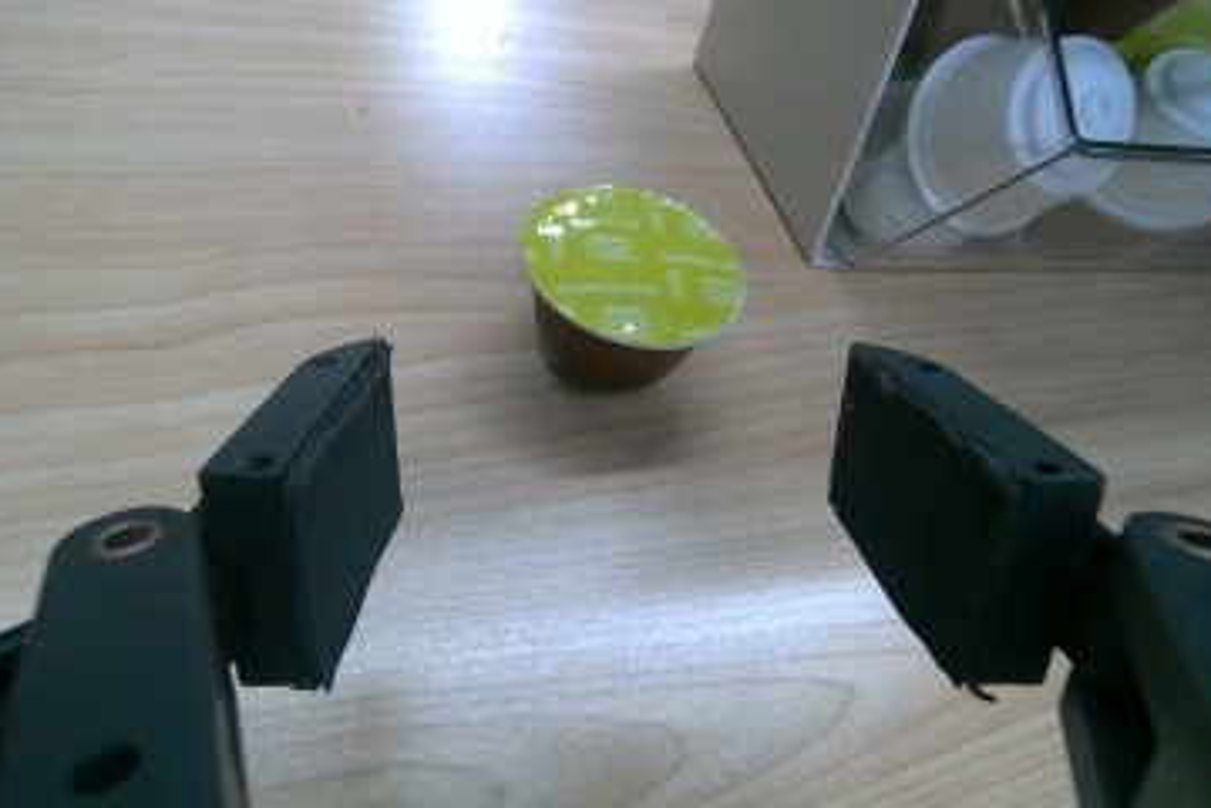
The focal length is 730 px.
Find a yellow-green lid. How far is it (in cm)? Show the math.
Pixel: (634, 264)
Edges: (530, 215), (735, 318)
Apparent span = sqrt((735 - 530)^2 + (318 - 215)^2) = 229 px
True span ≈ 5.3 cm
Distance = focal length * true span / apparent span = 730 * 5.3 / 229 = 16.9 cm
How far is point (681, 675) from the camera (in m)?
0.15
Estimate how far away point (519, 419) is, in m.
0.18
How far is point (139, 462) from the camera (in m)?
0.15
